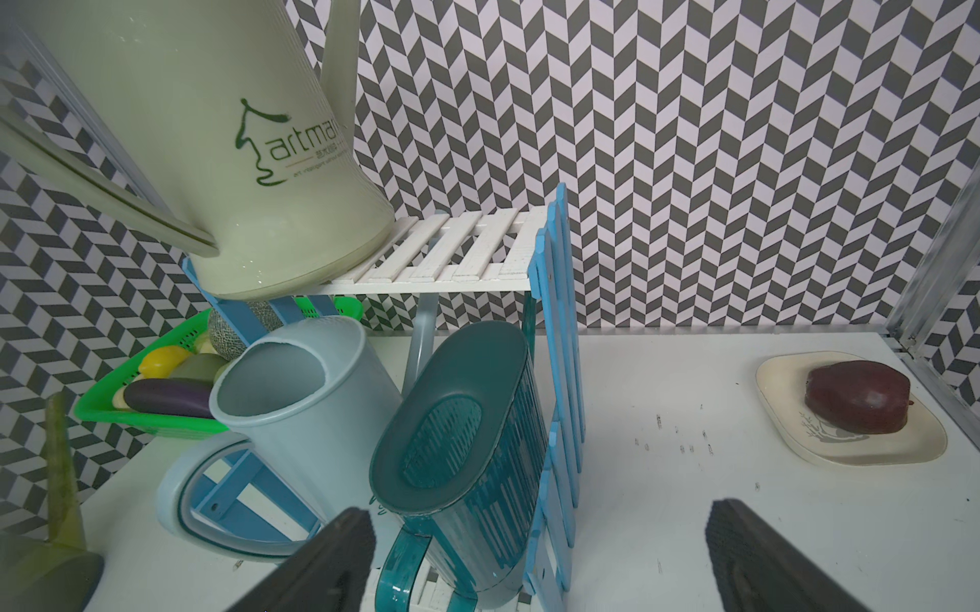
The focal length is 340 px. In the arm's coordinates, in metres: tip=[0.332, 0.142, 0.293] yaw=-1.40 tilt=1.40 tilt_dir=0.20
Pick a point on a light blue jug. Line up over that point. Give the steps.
Light blue jug: at (302, 414)
Going straight down, the gripper lands: below the image
Error right in the image ≈ -0.142 m
Error up in the image ≈ 0.093 m
Image right, in the arm's axes = (cos(yaw), sin(yaw)) = (cos(-1.40), sin(-1.40)) = (0.170, -0.985)
Image up, in the arm's axes = (-sin(yaw), cos(yaw)) = (0.985, 0.170)
Move = error right × image right + error up × image up = -0.142 × (0.170, -0.985) + 0.093 × (0.985, 0.170) = (0.067, 0.156) m
Target = tip + move = (0.332, 0.142) + (0.067, 0.156) = (0.399, 0.298) m
Distance to move = √(0.067² + 0.156²) = 0.170 m
Already lined up (within 0.02 m)? 0.170 ≥ 0.02, so no
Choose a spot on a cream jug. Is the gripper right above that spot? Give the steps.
Cream jug: at (238, 132)
Going straight down, the gripper lands: below the image
Error right in the image ≈ -0.116 m
Error up in the image ≈ 0.131 m
Image right, in the arm's axes = (cos(yaw), sin(yaw)) = (cos(-1.40), sin(-1.40)) = (0.170, -0.985)
Image up, in the arm's axes = (-sin(yaw), cos(yaw)) = (0.985, 0.170)
Move = error right × image right + error up × image up = -0.116 × (0.170, -0.985) + 0.131 × (0.985, 0.170) = (0.109, 0.137) m
Target = tip + move = (0.332, 0.142) + (0.109, 0.137) = (0.441, 0.279) m
Distance to move = √(0.109² + 0.137²) = 0.175 m
Lined up (within 0.02 m)? 0.175 ≥ 0.02, so no
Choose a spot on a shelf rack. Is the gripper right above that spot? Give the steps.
Shelf rack: at (487, 245)
Going straight down, the gripper lands: below the image
Error right in the image ≈ -0.012 m
Error up in the image ≈ 0.149 m
Image right, in the arm's axes = (cos(yaw), sin(yaw)) = (cos(-1.40), sin(-1.40)) = (0.170, -0.985)
Image up, in the arm's axes = (-sin(yaw), cos(yaw)) = (0.985, 0.170)
Move = error right × image right + error up × image up = -0.012 × (0.170, -0.985) + 0.149 × (0.985, 0.170) = (0.145, 0.037) m
Target = tip + move = (0.332, 0.142) + (0.145, 0.037) = (0.477, 0.179) m
Distance to move = √(0.145² + 0.037²) = 0.150 m
Lined up (within 0.02 m)? 0.150 ≥ 0.02, so no
